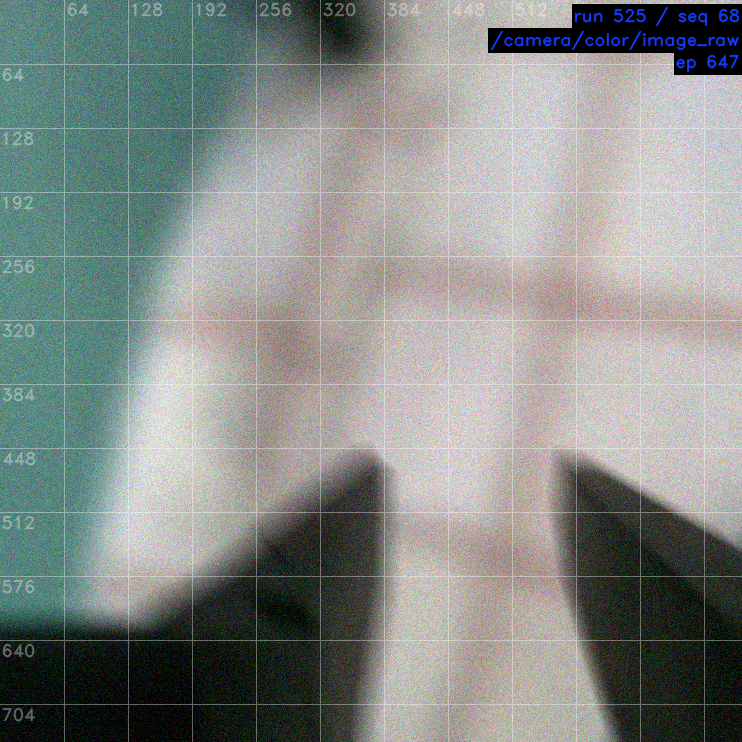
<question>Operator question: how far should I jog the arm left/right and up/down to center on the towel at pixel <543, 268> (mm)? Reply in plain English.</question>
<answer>27 mm to the right and 19 mm up, roughly.</answer>
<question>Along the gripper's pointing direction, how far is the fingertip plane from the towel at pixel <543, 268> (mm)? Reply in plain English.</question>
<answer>Roughly 82 mm ahead of the tips.</answer>
